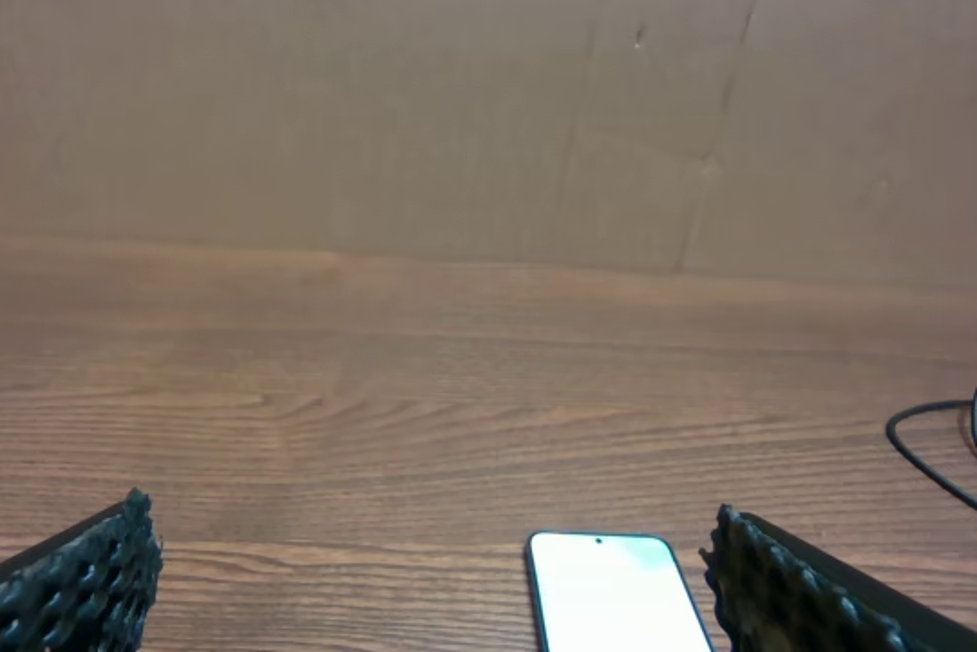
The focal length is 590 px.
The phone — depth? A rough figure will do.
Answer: about 28 cm
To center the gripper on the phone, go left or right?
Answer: right
